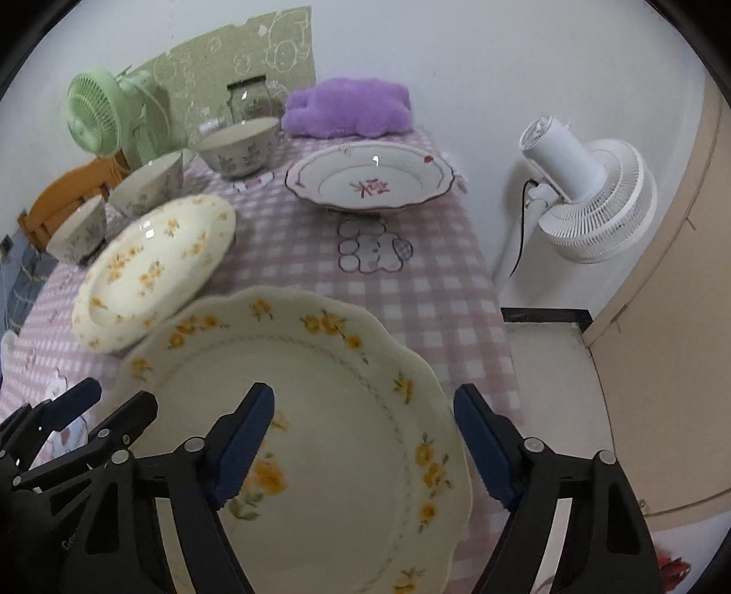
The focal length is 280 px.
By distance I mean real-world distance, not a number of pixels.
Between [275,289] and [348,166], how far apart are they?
0.23 m

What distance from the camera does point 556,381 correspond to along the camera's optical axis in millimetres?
874

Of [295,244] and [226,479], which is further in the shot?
[295,244]

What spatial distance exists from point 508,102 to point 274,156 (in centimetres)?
47.7

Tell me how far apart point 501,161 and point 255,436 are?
67.5 centimetres

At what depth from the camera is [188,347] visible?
0.512 feet

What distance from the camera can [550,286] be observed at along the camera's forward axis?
2.809ft

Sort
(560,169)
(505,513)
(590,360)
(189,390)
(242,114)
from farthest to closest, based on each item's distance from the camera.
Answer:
(590,360)
(242,114)
(560,169)
(189,390)
(505,513)

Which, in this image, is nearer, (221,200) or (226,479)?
(226,479)

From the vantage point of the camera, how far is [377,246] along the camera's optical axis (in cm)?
23.6

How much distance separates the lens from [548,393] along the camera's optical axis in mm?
854

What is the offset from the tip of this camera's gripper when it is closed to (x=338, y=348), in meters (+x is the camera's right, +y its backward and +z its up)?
(-0.015, -0.025, 0.017)

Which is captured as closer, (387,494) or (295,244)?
(387,494)

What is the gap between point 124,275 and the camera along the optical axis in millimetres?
225

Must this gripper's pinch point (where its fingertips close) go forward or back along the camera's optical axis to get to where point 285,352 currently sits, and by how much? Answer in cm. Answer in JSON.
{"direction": "forward", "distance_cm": 3.2}

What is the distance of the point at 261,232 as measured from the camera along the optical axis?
25.8cm

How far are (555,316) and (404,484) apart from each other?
1.18m

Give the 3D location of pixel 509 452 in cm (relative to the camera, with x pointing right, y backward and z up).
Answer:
(4.4, -6.8, -4.1)

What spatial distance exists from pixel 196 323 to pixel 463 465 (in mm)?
169

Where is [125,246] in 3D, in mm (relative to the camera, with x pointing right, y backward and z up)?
(-276, -234, 78)

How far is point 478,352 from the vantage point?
6.75 inches

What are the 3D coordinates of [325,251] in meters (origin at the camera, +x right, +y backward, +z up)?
(-0.032, -0.234, 0.052)

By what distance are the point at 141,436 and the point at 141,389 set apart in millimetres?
31

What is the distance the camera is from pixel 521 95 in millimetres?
379

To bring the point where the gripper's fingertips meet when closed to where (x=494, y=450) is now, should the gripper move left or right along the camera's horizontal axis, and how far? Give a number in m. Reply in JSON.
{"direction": "right", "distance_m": 0.039}

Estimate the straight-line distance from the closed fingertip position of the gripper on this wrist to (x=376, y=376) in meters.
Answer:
0.01

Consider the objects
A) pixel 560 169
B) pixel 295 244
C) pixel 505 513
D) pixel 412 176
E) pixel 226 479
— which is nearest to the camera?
pixel 226 479
